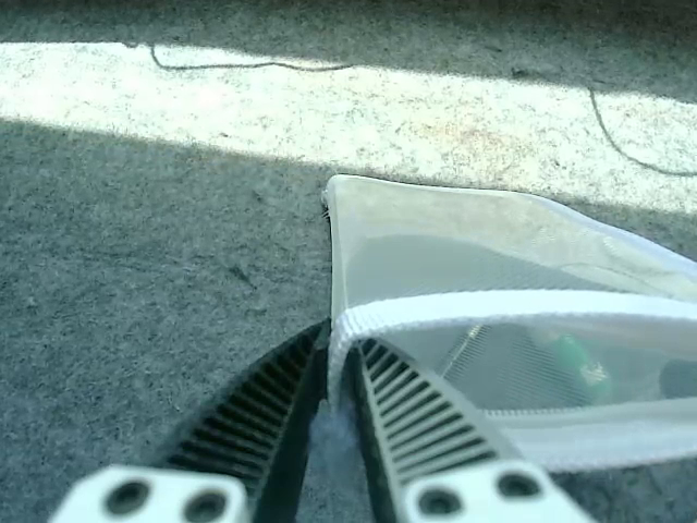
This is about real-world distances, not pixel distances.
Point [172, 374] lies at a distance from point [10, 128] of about 0.204 m.
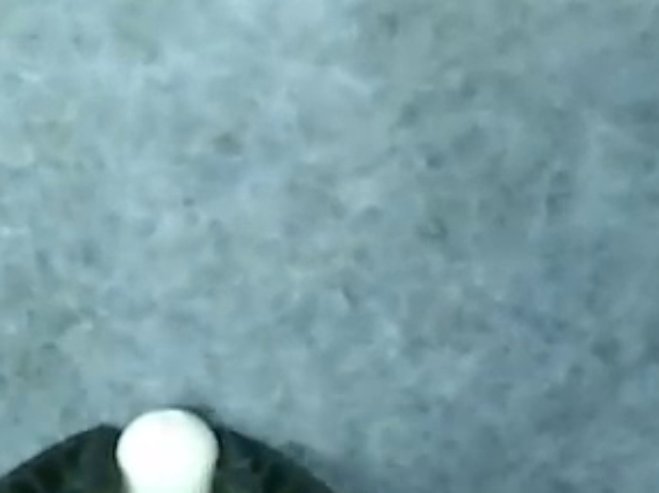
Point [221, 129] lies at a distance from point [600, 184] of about 0.039 m.
